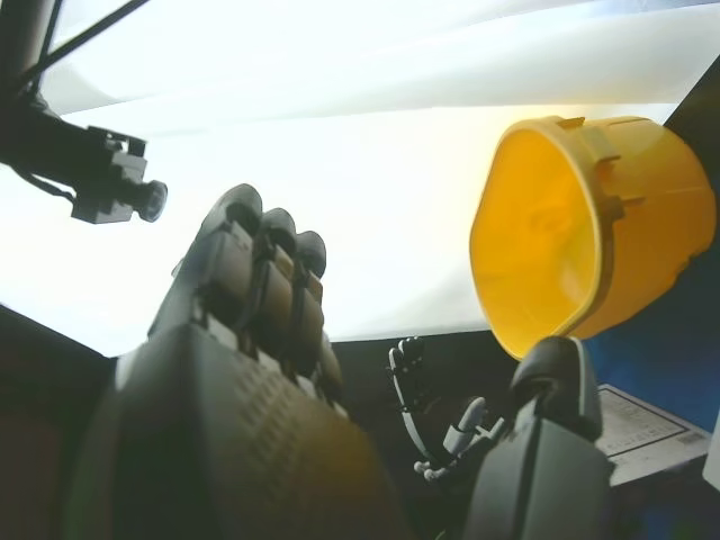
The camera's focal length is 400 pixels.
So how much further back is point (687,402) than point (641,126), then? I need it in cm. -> 6.8cm
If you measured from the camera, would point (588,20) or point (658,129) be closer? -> point (588,20)
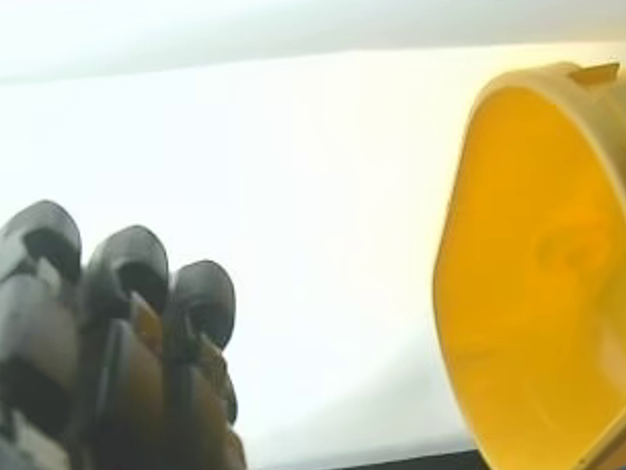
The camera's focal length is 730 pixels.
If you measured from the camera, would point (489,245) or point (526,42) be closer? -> point (526,42)
